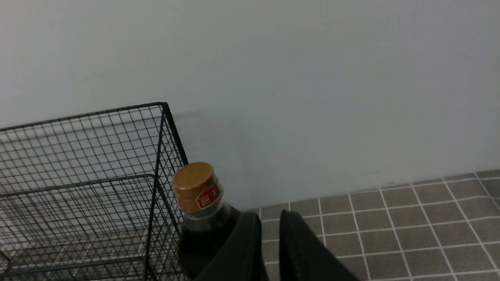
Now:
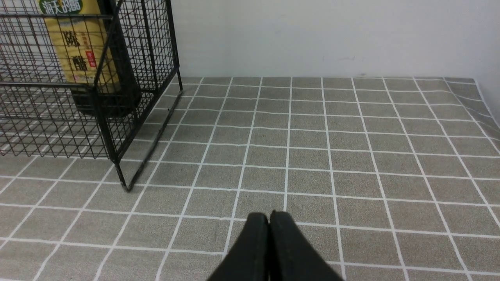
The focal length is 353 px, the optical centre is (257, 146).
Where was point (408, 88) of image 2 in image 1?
[441, 198]
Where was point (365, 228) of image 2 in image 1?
out of view
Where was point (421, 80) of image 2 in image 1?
[452, 182]
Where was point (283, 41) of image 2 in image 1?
[304, 169]
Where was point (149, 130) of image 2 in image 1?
out of view
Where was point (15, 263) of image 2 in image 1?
out of view
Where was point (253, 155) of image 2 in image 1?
out of view
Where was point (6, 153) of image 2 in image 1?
out of view
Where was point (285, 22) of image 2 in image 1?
[303, 154]
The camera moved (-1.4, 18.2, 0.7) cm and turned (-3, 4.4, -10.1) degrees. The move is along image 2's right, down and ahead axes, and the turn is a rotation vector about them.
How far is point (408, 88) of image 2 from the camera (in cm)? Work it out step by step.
In image 1: (441, 198)
Lens distortion: small
Without the rotation = (441, 198) rotated by (3, -4.4, 10.1) degrees = (397, 206)
Shift in y = 206 - 88 = 118 px
Pixels from centre = 206 - 146 = 60 px
Depth = (focal length * move down - pixels from centre * move ahead) / shift = (353 * 18.2 - 60 * 0.7) / 118 = (6424.6 - 42) / 118 = 6382.6 / 118 = 54.1 cm
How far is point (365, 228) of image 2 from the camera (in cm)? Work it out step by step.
In image 1: out of view, so can't triangulate
Estimated depth: about 32.5 cm
